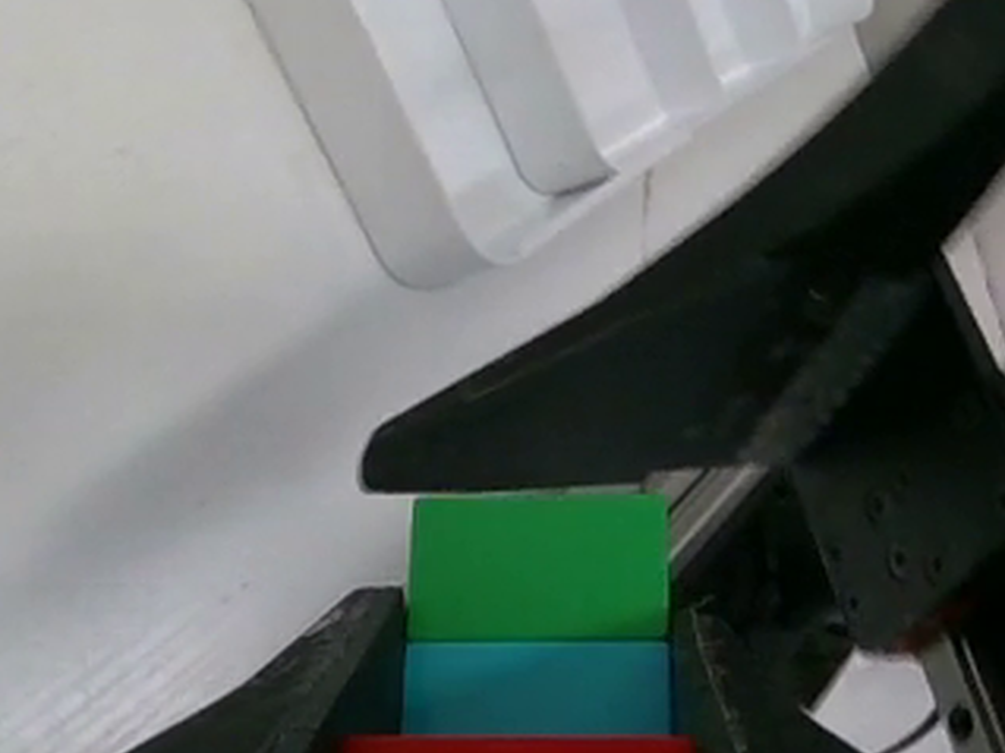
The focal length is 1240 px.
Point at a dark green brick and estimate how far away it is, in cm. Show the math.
Location: (502, 568)
Endpoints: (409, 571), (665, 566)
Span in the image = √((665 − 409)² + (571 − 566)²) = 256 px
Actual span ≈ 3.1 cm
Distance = focal length × actual span / span in the image = 1240 × 3.1 / 256 = 15.0 cm
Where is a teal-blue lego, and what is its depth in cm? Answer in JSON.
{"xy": [524, 685], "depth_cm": 14.4}
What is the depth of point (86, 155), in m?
0.34
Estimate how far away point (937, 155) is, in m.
0.16
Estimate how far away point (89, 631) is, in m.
0.33
